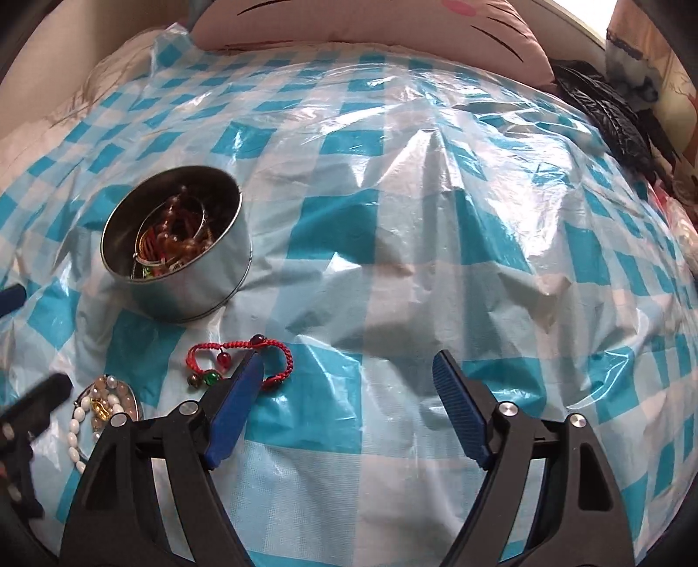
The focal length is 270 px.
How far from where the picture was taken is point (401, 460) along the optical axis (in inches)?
4.07

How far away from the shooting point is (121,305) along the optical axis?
0.136m

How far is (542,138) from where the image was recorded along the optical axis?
287 mm

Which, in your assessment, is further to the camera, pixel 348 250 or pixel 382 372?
pixel 348 250

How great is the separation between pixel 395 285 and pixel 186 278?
0.113 m

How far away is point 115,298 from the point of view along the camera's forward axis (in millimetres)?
137

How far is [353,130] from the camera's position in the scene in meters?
0.241

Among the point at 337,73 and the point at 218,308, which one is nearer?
the point at 218,308

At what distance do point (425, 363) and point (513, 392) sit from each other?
2.15 inches

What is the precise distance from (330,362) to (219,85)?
0.561 metres

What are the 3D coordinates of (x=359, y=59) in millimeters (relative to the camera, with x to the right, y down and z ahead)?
(28, -510, 452)

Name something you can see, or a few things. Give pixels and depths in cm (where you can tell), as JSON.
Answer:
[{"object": "round metal tin", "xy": [196, 292], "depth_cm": 13.1}, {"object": "red cord bracelet", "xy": [284, 353]}]

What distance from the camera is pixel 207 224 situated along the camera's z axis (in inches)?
6.12

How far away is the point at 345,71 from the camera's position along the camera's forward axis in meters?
0.403

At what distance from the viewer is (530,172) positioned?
21.6 cm

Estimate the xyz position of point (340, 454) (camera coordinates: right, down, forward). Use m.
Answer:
(-0.003, 0.075, 0.101)

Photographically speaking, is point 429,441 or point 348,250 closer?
point 429,441

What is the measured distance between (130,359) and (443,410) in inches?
7.23
